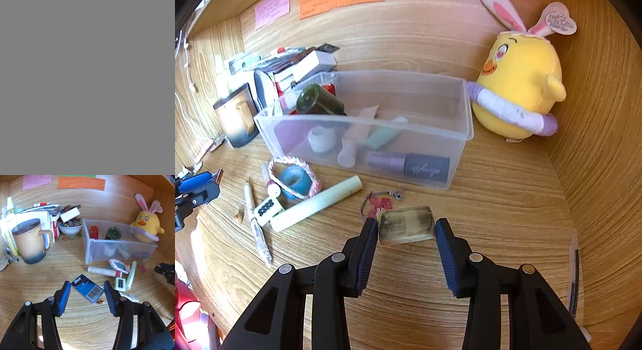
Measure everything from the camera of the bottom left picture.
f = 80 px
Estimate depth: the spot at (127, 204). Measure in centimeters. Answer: approximately 32.2cm
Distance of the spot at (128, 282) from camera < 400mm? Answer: yes
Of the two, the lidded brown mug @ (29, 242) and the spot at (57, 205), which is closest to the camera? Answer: the lidded brown mug @ (29, 242)
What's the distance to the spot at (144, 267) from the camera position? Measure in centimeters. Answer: approximately 22.9cm
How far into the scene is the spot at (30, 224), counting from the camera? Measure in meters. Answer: approximately 0.150m
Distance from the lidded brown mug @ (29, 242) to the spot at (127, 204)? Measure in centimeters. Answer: approximately 46.6cm
